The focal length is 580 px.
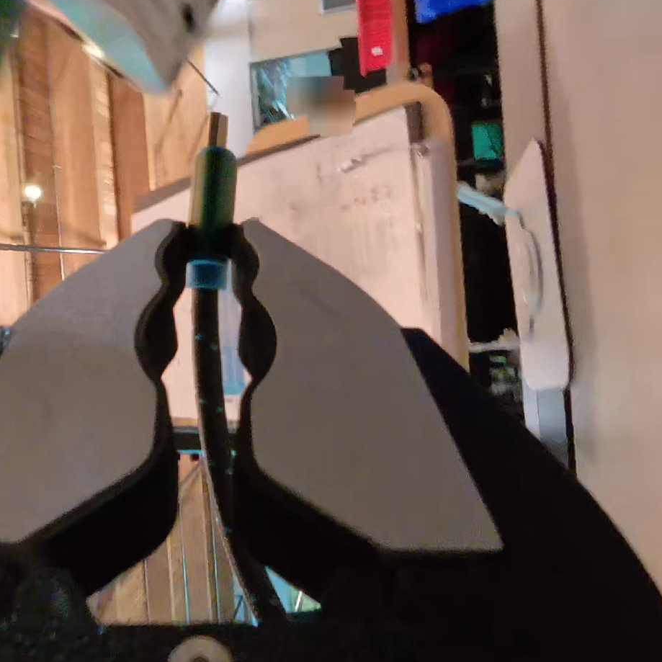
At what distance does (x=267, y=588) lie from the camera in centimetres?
11.8

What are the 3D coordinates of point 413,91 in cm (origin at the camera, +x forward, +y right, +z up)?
(53.0, 6.7, 21.8)

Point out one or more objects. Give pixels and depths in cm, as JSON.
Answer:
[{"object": "green HDMI plug", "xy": [212, 184], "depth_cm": 12.6}]

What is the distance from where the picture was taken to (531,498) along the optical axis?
0.08m

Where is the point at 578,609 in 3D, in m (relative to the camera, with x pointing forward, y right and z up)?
(0.067, 0.023, -0.027)

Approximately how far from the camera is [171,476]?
77 mm

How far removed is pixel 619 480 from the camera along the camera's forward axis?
462mm

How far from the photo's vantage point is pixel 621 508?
0.46 metres

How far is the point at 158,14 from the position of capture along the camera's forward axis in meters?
0.11

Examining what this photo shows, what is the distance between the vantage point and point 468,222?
186.1 centimetres

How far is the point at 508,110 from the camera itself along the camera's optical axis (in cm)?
67.3
